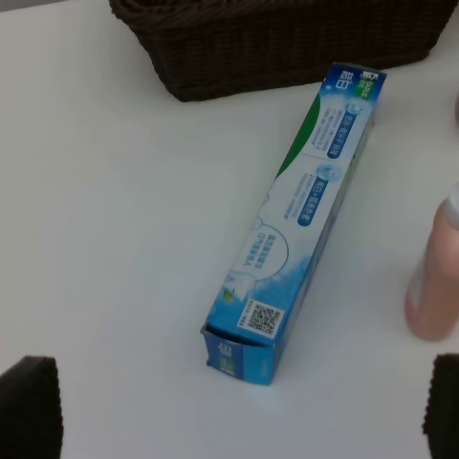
With respect to the gripper tips, the lateral displacement of the toothpaste box located at 300,225 is 0.041 m to the right.
Along the tool axis, the pink pump bottle located at 453,263 sits beyond the tool tip by 0.166 m.
Along where the gripper points, the separation between its tips and the toothpaste box located at 300,225 is 0.221 m.
Relative to the gripper, the pink pump bottle located at 453,263 is on the right.
